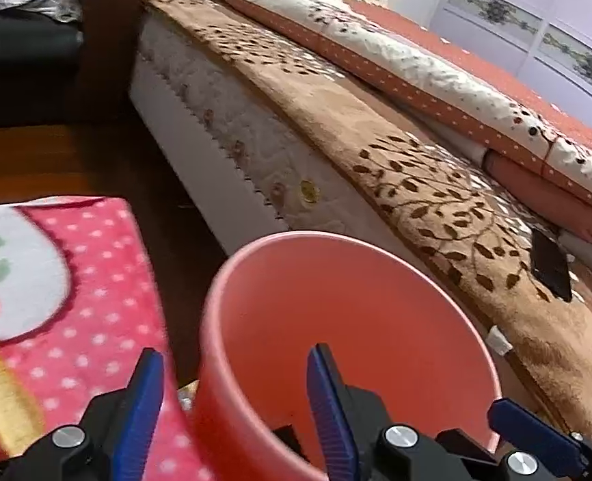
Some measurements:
The spot at pixel column 476, row 135 closer than 1500 mm to the lens? (yes/no)

yes

Check: the spot at pixel column 273, row 89 nearer than 1400 mm to camera? (yes/no)

yes

Which one is more in the foreground, the spot at pixel column 9, row 44 or the spot at pixel column 579, row 105?

Of the spot at pixel column 9, row 44 and the spot at pixel column 579, row 105, nearest the camera position is the spot at pixel column 9, row 44.

The spot at pixel column 83, row 157 or the spot at pixel column 577, row 371, which one's closer?

Of the two, the spot at pixel column 577, row 371 and the spot at pixel column 83, row 157, the one nearest the camera is the spot at pixel column 577, row 371.

The spot at pixel column 579, row 105 to the spot at pixel column 476, row 135, how far?

A string stretched from the spot at pixel column 579, row 105 to the spot at pixel column 476, row 135 would measure 2153 mm.

From where this photo was taken, how far away is the spot at pixel column 52, row 112?

The estimated depth of the spot at pixel column 52, row 112 from the camera is 1187 mm.

